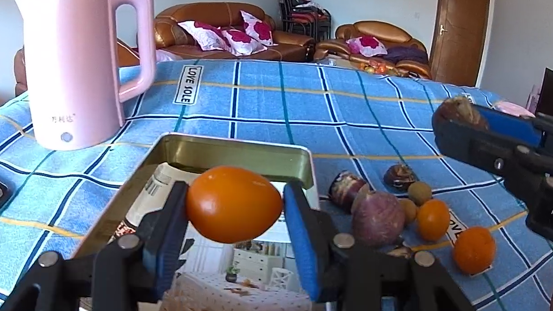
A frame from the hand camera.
Tell me the width of the orange fruit at (233, 204) in the real world.
1) 1.9cm
2) 7.7cm
3) 3.9cm
4) 1.0cm
Answer:
3
When you look at this picture and think about how far things are from the camera, which would you say is nearer, the orange fruit at (233, 204) or the pink kettle?
1) the orange fruit
2) the pink kettle
Answer:
1
Find the distance between the orange fruit at (233, 204) and the pink kettle at (76, 95).
1) 28.1cm
2) 7.6cm
3) 14.6cm
4) 4.0cm
Answer:
1
